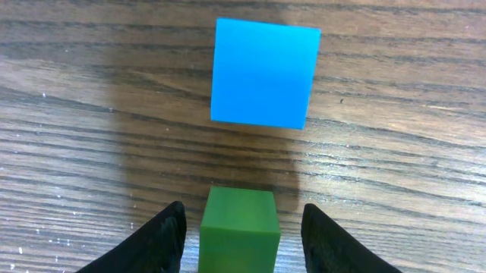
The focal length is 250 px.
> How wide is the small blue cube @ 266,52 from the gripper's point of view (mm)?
~25mm
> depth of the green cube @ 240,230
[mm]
~78mm
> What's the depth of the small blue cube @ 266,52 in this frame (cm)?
~6.2cm
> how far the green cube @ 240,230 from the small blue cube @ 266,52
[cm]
~5.3cm
